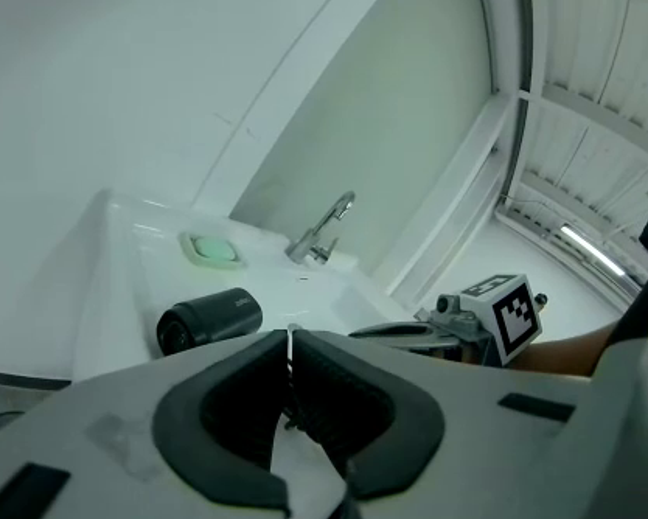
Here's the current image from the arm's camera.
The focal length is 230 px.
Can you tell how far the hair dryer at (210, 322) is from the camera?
roughly 23 cm
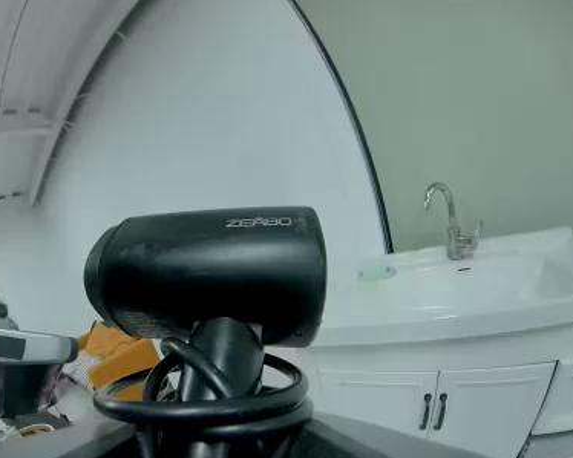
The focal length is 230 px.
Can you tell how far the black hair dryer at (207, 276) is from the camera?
roughly 10 cm
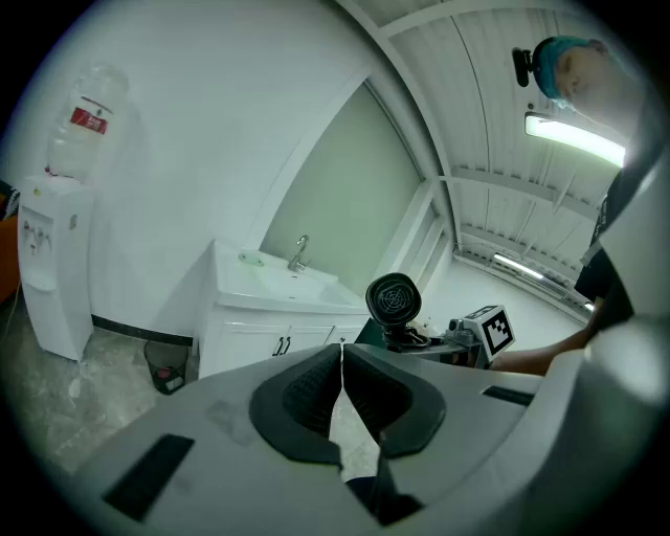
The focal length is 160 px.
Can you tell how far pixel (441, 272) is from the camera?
roughly 389 cm
